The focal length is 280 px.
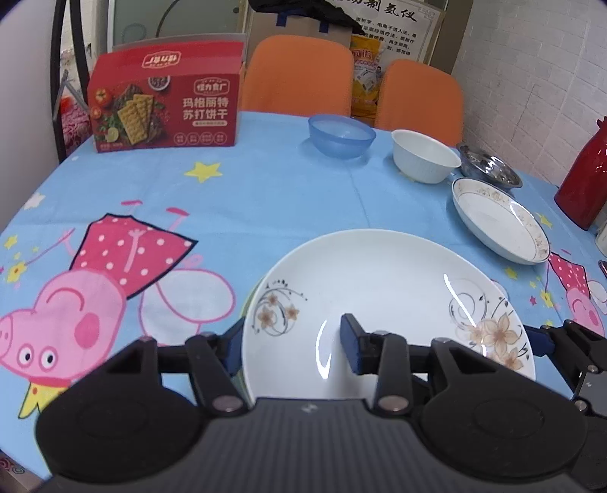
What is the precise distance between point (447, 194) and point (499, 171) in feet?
0.595

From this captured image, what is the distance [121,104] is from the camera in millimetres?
284

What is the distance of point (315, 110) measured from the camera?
0.842 metres

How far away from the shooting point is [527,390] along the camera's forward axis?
0.052 m

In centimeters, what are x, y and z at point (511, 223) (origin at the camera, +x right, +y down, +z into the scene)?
(31.0, -4.5, 36.1)

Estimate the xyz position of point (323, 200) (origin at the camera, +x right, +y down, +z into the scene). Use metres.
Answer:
(0.012, -0.059, 0.314)

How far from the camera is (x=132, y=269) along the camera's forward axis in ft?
0.667

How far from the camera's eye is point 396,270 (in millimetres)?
189

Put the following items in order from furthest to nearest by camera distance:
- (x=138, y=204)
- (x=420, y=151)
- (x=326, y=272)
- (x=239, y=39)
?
(x=420, y=151) → (x=239, y=39) → (x=138, y=204) → (x=326, y=272)

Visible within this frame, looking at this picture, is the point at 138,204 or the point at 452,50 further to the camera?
the point at 452,50

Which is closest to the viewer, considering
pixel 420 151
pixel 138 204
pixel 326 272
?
pixel 326 272

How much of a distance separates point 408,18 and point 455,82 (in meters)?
0.492

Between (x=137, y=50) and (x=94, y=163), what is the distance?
17.6 cm

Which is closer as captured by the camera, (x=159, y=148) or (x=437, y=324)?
(x=437, y=324)

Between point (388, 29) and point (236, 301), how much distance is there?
1.441 m

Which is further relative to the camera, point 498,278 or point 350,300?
point 498,278

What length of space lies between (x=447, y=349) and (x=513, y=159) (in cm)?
107.4

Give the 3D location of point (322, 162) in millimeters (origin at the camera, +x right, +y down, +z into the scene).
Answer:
(14, -125, 380)

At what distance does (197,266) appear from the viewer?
22.0 cm

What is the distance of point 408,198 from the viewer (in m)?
0.354

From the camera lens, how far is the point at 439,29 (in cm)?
97.9

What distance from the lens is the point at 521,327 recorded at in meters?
0.143

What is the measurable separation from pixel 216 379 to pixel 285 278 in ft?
0.300
